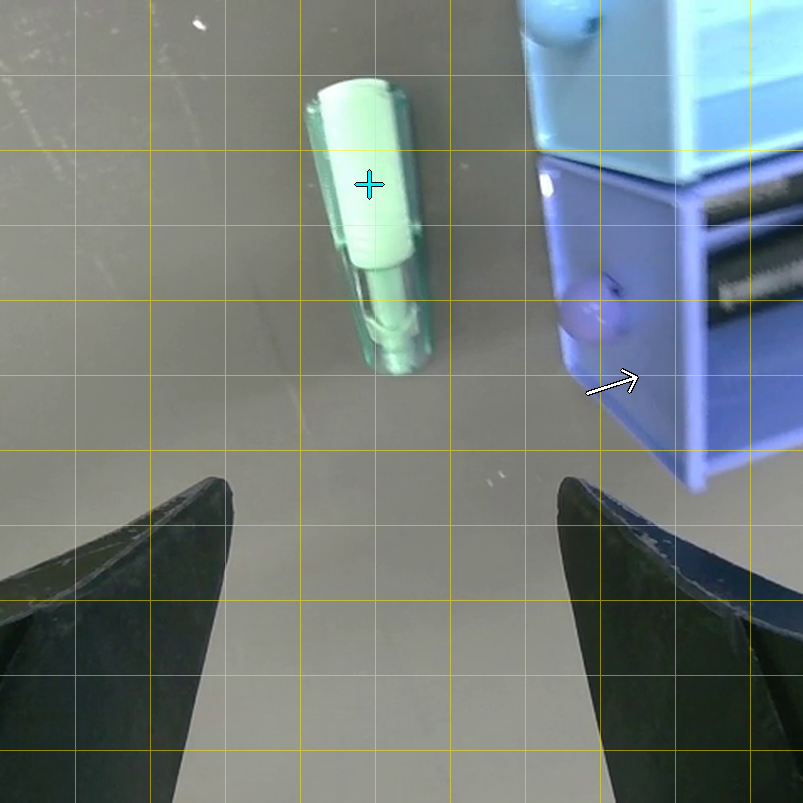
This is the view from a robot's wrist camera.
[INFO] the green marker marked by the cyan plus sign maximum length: 8 cm
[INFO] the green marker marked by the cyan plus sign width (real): 3 cm
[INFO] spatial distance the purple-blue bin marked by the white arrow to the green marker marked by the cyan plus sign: 9 cm
